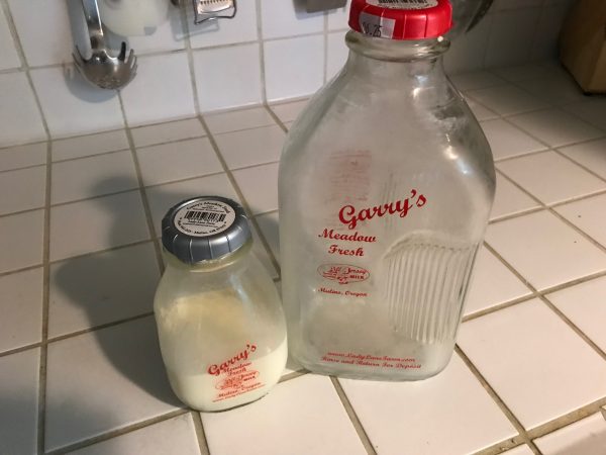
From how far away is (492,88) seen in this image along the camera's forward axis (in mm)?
889

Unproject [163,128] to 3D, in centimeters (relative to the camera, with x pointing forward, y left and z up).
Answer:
(77, 21, 14)

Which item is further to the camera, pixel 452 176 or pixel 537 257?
pixel 537 257

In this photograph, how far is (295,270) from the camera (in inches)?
15.0

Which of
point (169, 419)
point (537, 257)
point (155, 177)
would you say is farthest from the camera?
point (155, 177)

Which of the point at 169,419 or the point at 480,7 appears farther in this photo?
the point at 480,7

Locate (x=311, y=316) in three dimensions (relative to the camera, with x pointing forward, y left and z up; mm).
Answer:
(401, -7, -68)

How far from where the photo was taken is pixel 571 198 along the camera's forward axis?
620 millimetres

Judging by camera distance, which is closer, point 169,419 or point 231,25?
point 169,419

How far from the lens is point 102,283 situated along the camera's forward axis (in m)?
0.50

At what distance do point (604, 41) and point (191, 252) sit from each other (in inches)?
31.4

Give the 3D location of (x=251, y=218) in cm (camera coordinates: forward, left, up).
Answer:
(58, 6, 1)

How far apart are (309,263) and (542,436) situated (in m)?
0.21

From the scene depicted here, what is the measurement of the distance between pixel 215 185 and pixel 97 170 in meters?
0.17

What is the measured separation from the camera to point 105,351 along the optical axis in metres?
0.44

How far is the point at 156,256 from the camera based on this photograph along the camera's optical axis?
535 millimetres

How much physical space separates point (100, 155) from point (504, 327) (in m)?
0.55

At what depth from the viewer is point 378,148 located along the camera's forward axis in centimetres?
32

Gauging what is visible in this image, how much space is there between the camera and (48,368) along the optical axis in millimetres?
424

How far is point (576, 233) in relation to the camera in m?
0.57

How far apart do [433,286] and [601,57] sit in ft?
2.18

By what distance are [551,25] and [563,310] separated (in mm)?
693

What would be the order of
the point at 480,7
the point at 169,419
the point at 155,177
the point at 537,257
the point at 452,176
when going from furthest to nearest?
the point at 480,7 → the point at 155,177 → the point at 537,257 → the point at 169,419 → the point at 452,176
